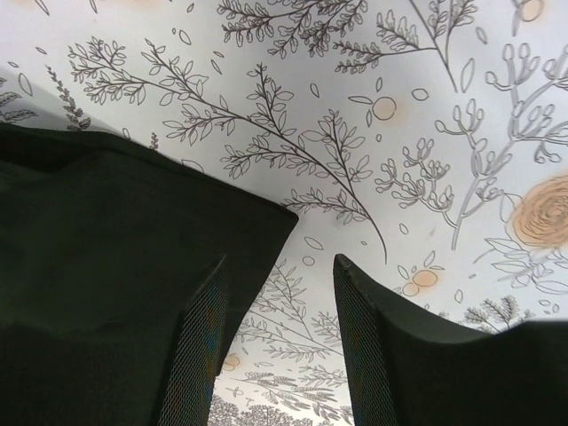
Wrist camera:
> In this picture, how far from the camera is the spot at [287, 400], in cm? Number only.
24.8
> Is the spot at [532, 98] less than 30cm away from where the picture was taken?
Yes.
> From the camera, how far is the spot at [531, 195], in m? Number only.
0.153
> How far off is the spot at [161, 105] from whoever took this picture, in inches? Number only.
5.4
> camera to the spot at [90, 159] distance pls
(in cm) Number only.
14.7
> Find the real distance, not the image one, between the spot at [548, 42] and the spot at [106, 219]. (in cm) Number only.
19.0
